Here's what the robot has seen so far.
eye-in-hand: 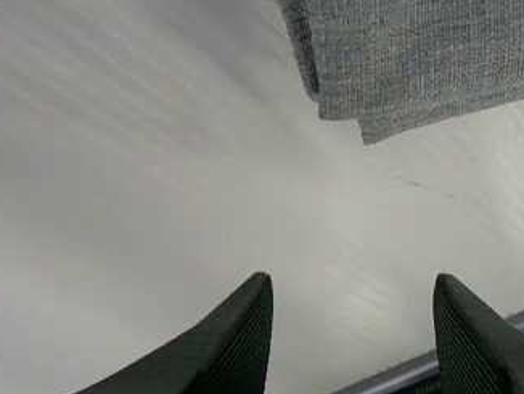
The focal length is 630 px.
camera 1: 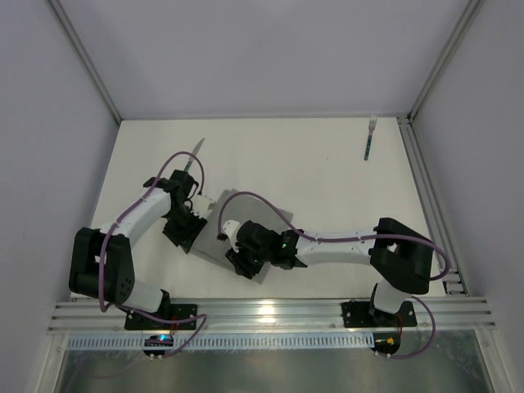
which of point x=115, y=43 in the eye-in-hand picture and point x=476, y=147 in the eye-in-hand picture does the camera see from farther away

point x=476, y=147 in the eye-in-hand picture

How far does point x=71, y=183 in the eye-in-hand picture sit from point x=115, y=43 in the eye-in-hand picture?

~5.2 cm

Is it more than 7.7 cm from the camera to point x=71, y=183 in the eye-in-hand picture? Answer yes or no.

yes

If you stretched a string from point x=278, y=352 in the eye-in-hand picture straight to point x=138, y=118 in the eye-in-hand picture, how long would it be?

~13.5 cm

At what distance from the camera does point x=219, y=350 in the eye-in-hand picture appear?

~9.7 cm

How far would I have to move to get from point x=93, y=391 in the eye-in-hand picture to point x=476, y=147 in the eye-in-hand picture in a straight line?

~13.4 cm

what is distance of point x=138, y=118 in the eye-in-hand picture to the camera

~17.4 cm

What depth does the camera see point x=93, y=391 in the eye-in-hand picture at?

~8.5 cm

